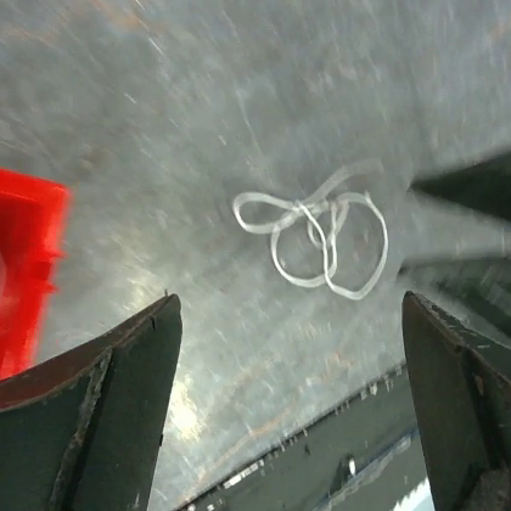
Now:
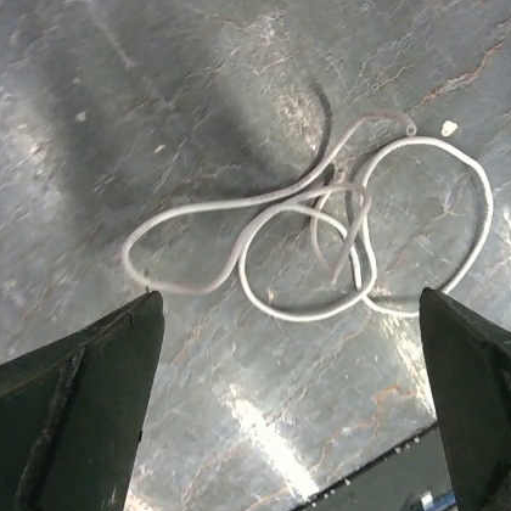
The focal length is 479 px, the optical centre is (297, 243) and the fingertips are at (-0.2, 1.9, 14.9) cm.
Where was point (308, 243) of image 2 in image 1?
[305, 237]
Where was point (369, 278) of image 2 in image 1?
[331, 269]
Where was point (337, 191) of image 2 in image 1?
[325, 212]
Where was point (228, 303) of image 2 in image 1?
[261, 260]
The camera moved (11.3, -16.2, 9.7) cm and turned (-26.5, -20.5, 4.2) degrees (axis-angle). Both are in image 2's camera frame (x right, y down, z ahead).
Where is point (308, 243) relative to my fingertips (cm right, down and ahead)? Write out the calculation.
Same point in image 1: (305, 237)
Lens distortion: small
Without the rotation = (305, 237) rotated by (26.5, 20.5, -4.2) degrees = (492, -25)
Disparity in y = -25 - 243 = -268 px
Pixels from centre = -25 - 243 = -268 px
Depth = (focal length * move down - pixels from centre * move ahead) / disparity = (479 * (-16.2) - (-268) * 9.7) / (-268) = (-7759.8 - (-2599.6)) / (-268) = -5160.2 / (-268) = 19.3 cm
Right of the camera = (x - centre x) * depth / focal length = (308 - 297) * 19.3 / 479 = 0.4 cm
Down from the camera = (y - centre y) * depth / focal length = (243 - 243) * 19.3 / 479 = 0.0 cm
Offset = (right, down, depth) - fingertips = (0.4, 0.0, 19.3) - (-0.2, 1.9, 14.9) = (0.6, -1.9, 4.4) cm
Would closing now pinch that exact spot? no
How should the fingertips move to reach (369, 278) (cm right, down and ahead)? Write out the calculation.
Same point in image 1: (331, 269)
Lens distortion: small
Without the rotation = (331, 269) rotated by (26.5, 20.5, -4.2) degrees = (525, 13)
Disparity in y = 13 - 278 = -265 px
Pixels from centre = 13 - 243 = -230 px
Depth = (focal length * move down - pixels from centre * move ahead) / disparity = (479 * (-16.2) - (-230) * 9.7) / (-265) = (-7759.8 - (-2231)) / (-265) = -5528.8 / (-265) = 20.9 cm
Right of the camera = (x - centre x) * depth / focal length = (369 - 297) * 20.9 / 479 = 3.1 cm
Down from the camera = (y - centre y) * depth / focal length = (278 - 243) * 20.9 / 479 = 1.5 cm
Offset = (right, down, depth) - fingertips = (3.1, 1.5, 20.9) - (-0.2, 1.9, 14.9) = (3.3, -0.4, 6.0) cm
Would closing now pinch that exact spot? no
